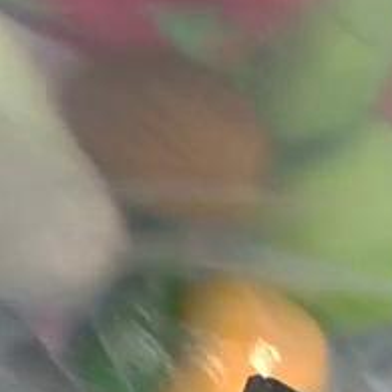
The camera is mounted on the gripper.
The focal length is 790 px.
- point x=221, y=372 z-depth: 28.0 cm
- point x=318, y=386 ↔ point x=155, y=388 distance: 6.4 cm
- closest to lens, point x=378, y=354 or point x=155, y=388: Point x=155, y=388
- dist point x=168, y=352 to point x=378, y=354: 10.0 cm
